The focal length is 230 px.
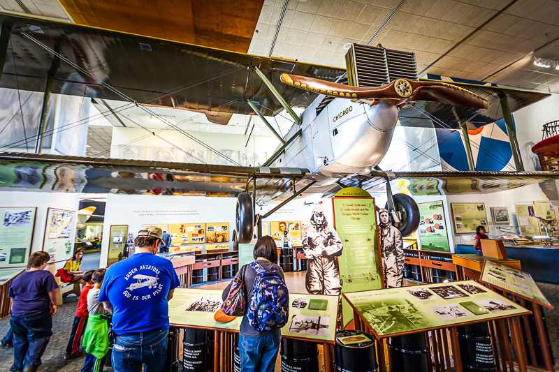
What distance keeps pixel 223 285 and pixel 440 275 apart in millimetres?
5972

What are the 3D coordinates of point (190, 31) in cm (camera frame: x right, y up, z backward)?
(-155, 269, -404)

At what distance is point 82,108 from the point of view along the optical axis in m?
6.61

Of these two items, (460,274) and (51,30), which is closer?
(51,30)

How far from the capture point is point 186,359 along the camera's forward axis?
2242 millimetres

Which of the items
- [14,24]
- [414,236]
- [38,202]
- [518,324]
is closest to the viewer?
[518,324]

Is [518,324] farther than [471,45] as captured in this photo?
No

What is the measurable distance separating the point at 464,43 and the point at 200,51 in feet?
19.7

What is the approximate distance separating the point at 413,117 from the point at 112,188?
281 inches

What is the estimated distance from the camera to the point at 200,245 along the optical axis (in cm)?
884

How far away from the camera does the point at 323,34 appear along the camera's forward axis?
5062 mm

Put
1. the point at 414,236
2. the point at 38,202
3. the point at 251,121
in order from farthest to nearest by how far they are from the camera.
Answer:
1. the point at 251,121
2. the point at 414,236
3. the point at 38,202

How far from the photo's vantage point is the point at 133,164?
9.81 feet

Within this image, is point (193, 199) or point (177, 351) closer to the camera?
point (177, 351)

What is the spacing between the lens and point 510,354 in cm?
214

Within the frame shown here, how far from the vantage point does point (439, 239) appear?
7035 millimetres

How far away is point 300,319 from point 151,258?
4.20ft

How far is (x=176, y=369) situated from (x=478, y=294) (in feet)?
10.3

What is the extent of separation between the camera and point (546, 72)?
6.70m

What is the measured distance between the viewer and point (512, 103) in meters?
5.69

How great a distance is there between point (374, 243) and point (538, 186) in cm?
737

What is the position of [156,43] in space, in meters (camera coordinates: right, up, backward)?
(-1.78, 2.07, -3.37)

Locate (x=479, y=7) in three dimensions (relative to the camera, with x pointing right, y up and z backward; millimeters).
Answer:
(3851, 3441, -4477)
